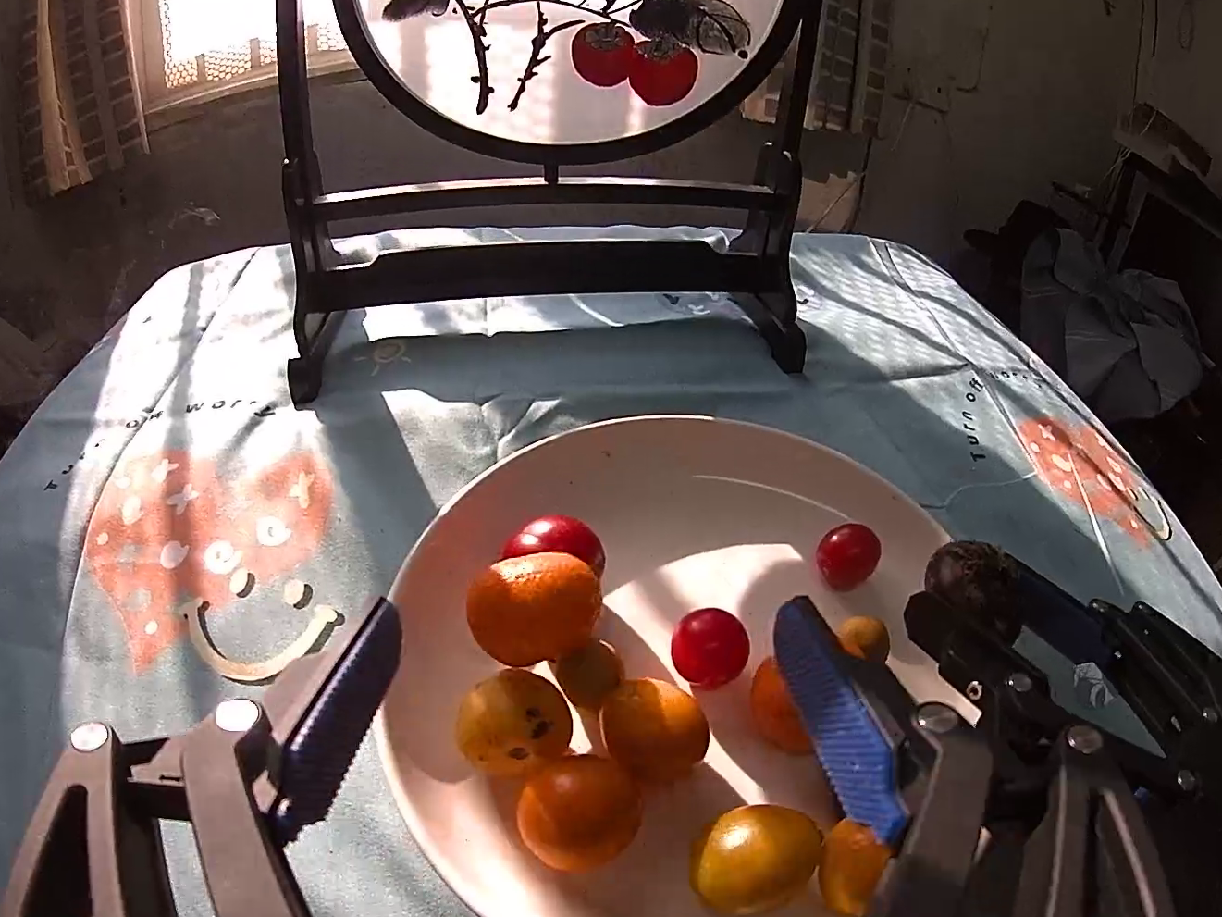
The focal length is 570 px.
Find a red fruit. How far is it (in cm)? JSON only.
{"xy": [711, 645], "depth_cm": 19.6}
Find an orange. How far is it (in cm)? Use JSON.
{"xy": [531, 607], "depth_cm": 17.4}
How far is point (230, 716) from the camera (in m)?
0.070
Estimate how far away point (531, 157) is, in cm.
34.2
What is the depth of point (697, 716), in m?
0.169
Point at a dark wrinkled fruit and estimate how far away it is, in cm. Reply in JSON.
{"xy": [968, 574], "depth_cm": 14.4}
